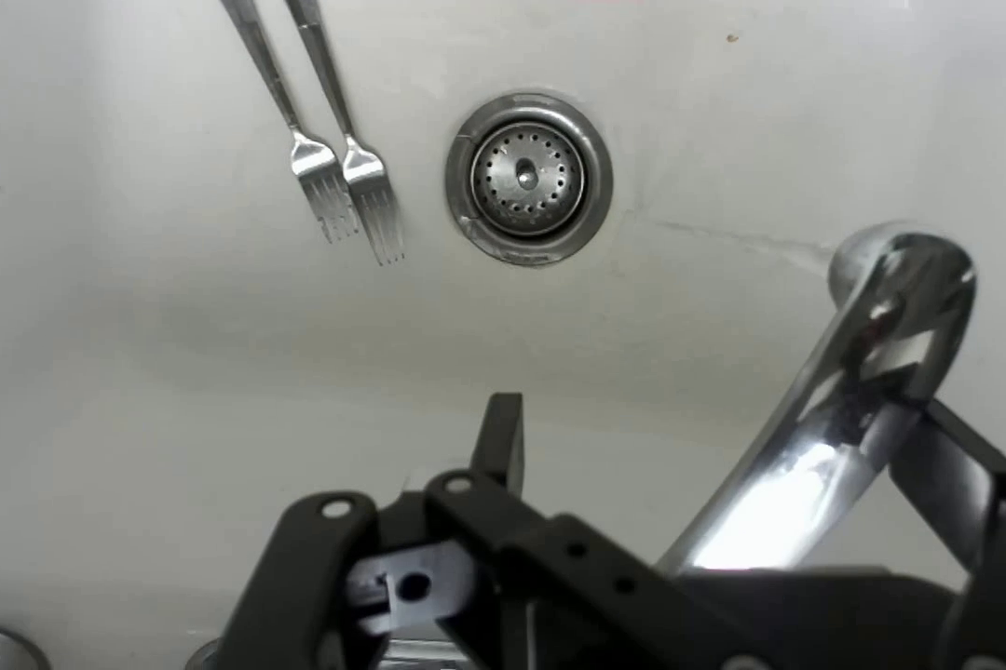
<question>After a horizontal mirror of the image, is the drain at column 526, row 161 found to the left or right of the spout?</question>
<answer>right</answer>
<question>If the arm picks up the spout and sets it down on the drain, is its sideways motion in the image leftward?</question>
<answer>yes</answer>
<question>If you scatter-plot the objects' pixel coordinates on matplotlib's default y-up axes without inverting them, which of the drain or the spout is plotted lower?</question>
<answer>the drain</answer>
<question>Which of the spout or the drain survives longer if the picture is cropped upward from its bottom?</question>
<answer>the drain</answer>
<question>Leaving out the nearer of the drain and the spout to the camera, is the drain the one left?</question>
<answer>yes</answer>
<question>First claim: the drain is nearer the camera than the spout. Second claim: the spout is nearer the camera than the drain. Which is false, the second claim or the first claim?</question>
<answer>the first claim</answer>
